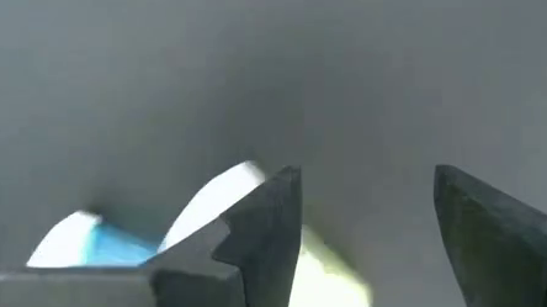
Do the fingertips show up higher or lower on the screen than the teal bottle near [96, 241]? Higher
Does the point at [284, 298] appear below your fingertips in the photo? Yep
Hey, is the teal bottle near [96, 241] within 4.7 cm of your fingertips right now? Nope
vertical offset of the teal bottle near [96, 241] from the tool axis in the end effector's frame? Down 2.5 cm
